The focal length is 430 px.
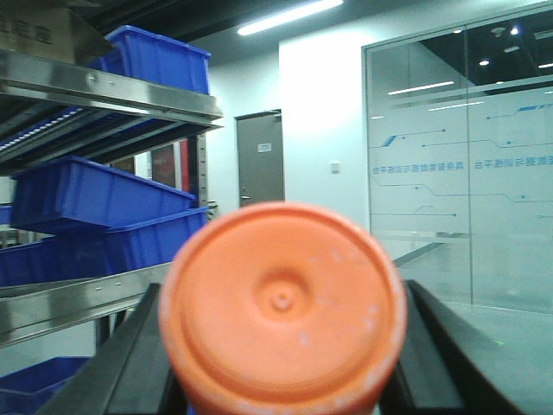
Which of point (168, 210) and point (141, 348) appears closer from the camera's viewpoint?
point (141, 348)

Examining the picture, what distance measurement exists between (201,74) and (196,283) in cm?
147.0

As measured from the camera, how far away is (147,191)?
4.695ft

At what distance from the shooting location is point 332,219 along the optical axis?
88 mm

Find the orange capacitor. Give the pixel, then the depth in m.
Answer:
(284,308), 0.080 m

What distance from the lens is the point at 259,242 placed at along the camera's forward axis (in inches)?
3.42

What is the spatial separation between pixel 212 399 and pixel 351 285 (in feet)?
0.105

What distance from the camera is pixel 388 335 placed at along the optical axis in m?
0.077

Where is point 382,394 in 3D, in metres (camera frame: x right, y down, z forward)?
(0.021, 0.040, 0.085)

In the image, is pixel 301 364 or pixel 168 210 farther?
pixel 168 210

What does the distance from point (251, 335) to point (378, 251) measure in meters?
0.030

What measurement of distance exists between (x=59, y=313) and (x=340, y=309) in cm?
111.6

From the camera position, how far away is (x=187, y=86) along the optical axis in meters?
1.424

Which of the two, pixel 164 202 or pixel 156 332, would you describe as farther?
pixel 164 202

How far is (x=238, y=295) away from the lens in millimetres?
81

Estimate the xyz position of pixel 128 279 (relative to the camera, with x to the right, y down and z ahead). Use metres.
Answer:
(-0.422, 0.246, 1.207)

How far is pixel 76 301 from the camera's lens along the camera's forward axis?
106.6 cm

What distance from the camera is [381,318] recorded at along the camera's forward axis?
7.8 cm
